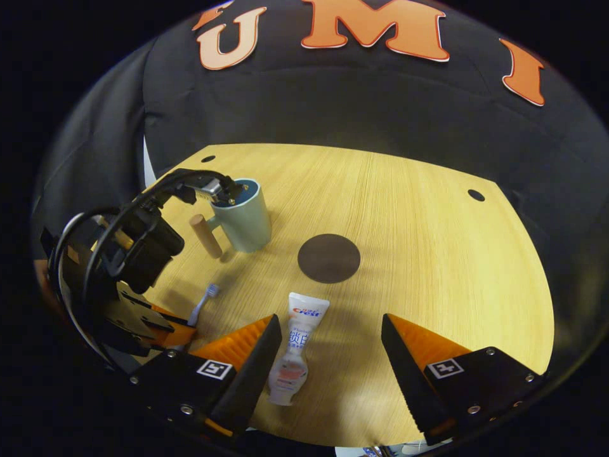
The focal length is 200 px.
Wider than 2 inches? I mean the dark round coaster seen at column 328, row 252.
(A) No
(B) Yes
B

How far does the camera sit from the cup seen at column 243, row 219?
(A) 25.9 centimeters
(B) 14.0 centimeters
A

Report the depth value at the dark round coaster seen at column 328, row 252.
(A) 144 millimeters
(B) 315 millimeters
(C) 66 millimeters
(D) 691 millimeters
B

